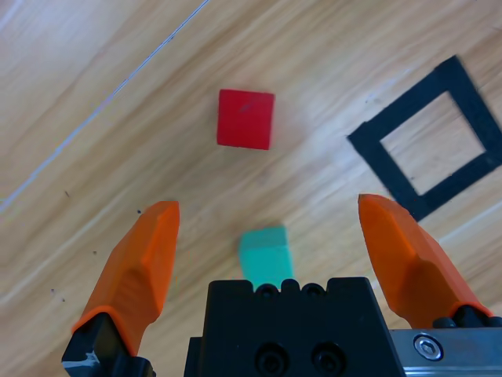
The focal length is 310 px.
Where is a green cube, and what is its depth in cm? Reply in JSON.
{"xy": [265, 254], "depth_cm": 25.1}
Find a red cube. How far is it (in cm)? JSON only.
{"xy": [245, 118], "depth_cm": 22.2}
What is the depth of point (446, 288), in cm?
8.5
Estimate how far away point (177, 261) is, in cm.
30.3
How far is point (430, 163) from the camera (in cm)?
26.2
